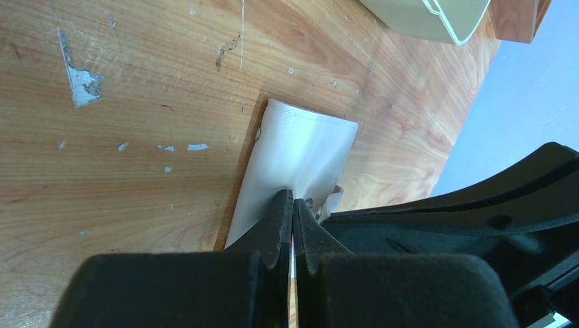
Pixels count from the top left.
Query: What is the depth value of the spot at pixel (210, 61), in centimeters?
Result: 9.9
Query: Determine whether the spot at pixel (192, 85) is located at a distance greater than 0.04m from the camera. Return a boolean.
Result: True
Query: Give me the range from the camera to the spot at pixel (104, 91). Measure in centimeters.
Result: 7.8
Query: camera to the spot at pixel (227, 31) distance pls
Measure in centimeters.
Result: 10.0
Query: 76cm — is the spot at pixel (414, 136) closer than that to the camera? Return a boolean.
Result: True
